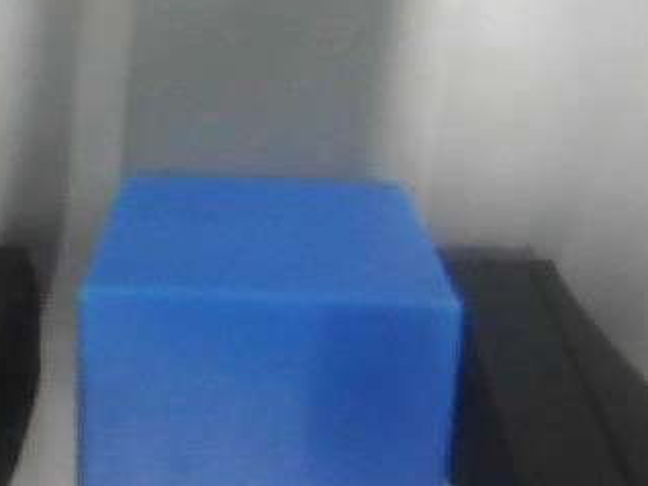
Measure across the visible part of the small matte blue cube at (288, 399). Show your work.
Actual size ≈ 3.4 cm
Edges: (80, 391), (450, 406)
Size in the image = √((450 − 80)² + (406 − 391)²) = 370 px
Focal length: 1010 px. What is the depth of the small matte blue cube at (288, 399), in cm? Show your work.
Depth = focal length × actual size / size in the image = 1010 × 3.4 / 370 = 9.3 cm
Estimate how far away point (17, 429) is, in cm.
11.2
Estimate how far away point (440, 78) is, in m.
0.121
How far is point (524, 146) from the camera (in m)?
0.123
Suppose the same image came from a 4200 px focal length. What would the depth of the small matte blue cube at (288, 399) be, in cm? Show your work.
Depth = focal length × actual size / size in the image = 4200 × 3.4 / 370 = 38.6 cm
